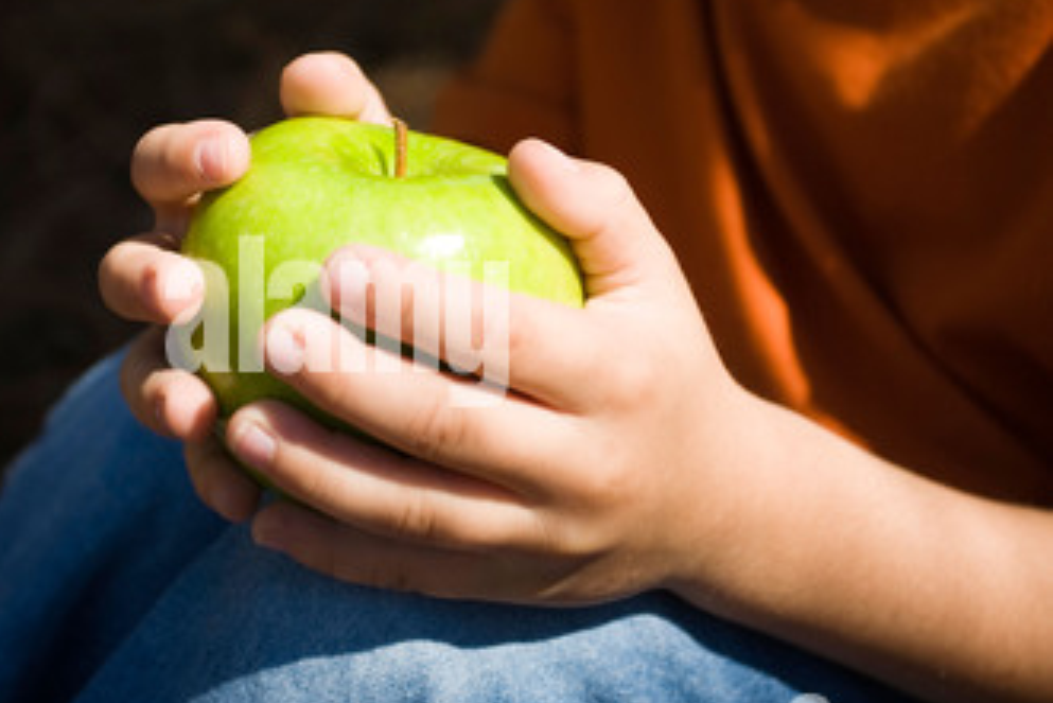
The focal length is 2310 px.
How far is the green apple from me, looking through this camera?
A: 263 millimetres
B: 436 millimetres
B
